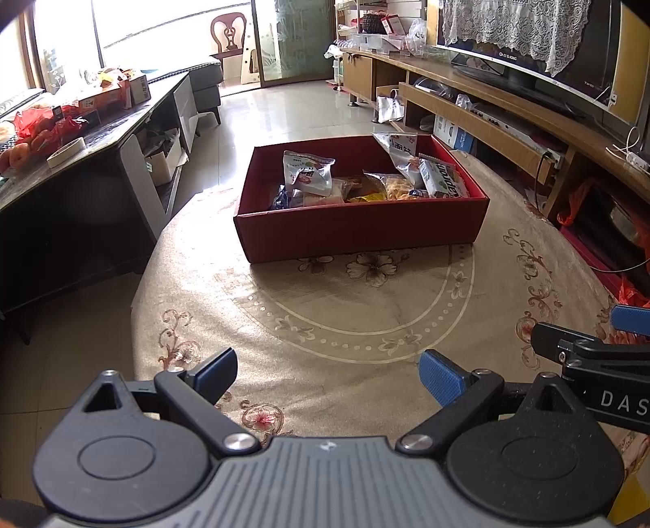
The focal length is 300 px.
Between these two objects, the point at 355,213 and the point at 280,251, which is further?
the point at 280,251

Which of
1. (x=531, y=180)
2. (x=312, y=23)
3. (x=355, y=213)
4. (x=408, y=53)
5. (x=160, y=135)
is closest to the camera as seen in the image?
(x=355, y=213)

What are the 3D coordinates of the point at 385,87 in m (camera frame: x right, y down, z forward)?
(0.254, -0.848, 1.110)

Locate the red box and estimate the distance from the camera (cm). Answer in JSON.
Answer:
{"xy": [362, 230], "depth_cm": 31.2}

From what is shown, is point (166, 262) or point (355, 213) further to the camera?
point (166, 262)

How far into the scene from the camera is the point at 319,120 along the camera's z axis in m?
1.44

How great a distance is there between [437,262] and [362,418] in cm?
19.4

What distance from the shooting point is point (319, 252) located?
0.33m

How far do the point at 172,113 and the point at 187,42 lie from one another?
2721mm

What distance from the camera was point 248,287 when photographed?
31.9 centimetres

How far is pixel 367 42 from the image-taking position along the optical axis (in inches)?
42.49

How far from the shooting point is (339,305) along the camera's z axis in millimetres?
299

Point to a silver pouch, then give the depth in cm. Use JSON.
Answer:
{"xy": [307, 173], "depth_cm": 32.9}

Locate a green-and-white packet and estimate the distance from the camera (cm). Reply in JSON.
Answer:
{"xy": [441, 181], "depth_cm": 31.9}

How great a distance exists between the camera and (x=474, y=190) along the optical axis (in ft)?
1.04

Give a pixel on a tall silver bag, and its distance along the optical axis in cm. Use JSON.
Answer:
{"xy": [400, 148], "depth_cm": 39.1}

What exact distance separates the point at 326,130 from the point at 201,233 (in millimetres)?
1159

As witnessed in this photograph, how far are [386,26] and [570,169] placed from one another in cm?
129.2

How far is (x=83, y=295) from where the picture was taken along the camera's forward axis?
56.9 centimetres

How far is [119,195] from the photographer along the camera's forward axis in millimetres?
432

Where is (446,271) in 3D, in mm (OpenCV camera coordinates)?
(132, -11, 320)
